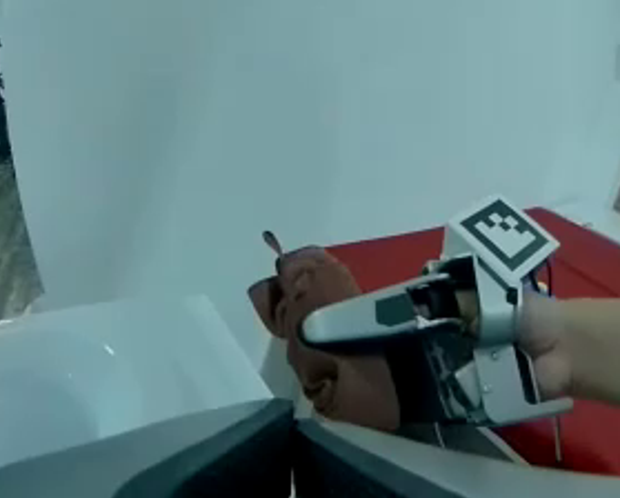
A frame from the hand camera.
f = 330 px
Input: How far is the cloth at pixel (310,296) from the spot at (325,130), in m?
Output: About 0.336 m apart.
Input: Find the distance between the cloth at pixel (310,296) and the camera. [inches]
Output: Looks like 9.8 in.
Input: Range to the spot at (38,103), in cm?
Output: 27.2 cm from the camera.
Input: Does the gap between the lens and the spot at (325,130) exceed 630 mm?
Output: No.
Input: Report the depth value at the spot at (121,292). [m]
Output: The depth is 0.417 m.
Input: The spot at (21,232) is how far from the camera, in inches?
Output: 74.9 in.
